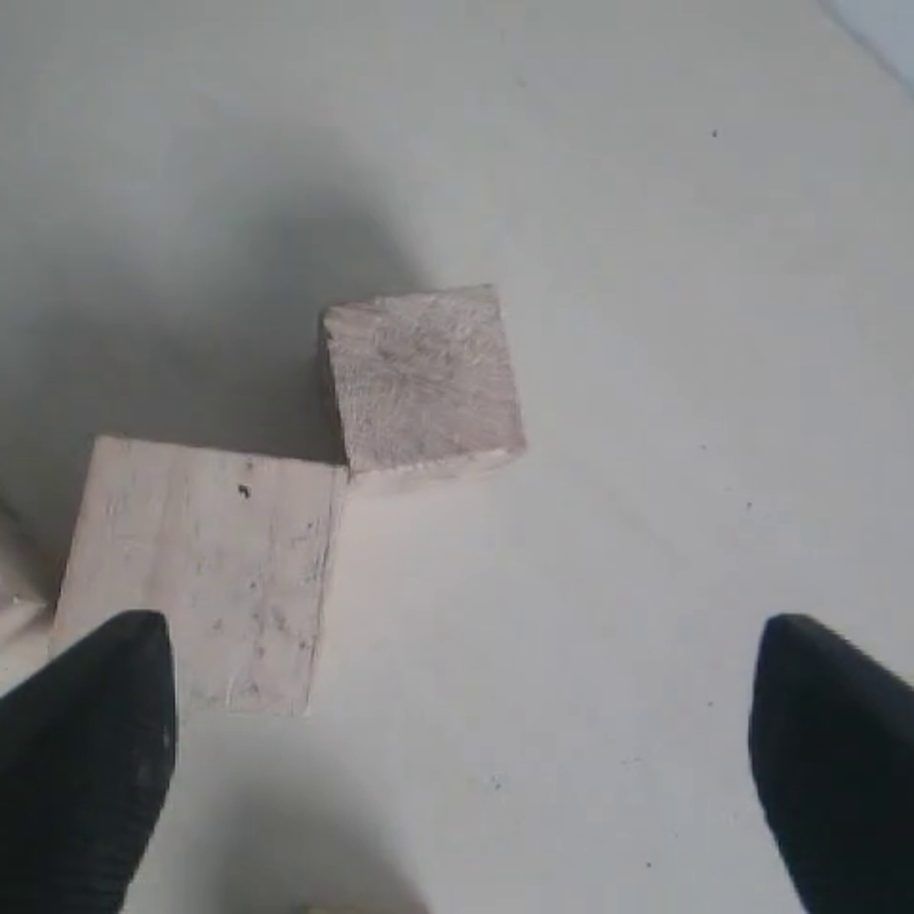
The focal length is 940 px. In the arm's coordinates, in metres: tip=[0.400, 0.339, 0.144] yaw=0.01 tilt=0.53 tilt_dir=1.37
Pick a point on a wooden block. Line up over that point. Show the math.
Wooden block: pixel (208, 537)
Spot straight below the gripper: (380, 612)
Error right in the image ~ -0.044 m
Error up in the image ~ 0.018 m
Image right, in the arm's axes = (cos(yaw), sin(yaw)) = (cos(0.01), sin(0.01)) = (1.000, 0.010)
Image up, in the arm's axes = (-sin(yaw), cos(yaw)) = (-0.010, 1.000)
Move = error right * image right + error up * image up = -0.044 * (1.000, 0.010) + 0.018 * (-0.010, 1.000) = (-0.044, 0.018) m
Goal = tip + move = (0.400, 0.339) + (-0.044, 0.018) = (0.356, 0.357) m
Length of the move = sqrt((-0.044)**2 + 0.018**2) = 0.048 m
Already lined up (within 0.02 m)? 0.048 >= 0.02, so no
